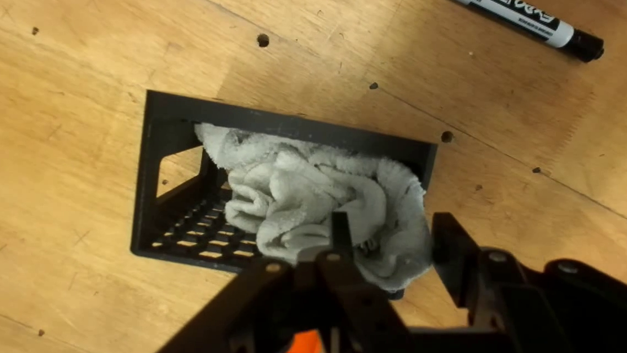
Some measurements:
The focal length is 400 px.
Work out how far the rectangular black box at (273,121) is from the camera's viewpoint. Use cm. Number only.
18.3
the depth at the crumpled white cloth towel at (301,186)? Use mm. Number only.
195
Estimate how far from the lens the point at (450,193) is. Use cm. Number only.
32.3
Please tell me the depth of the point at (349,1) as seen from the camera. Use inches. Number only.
11.8
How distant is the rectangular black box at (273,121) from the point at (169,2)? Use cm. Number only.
17.8
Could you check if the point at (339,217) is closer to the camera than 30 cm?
Yep.
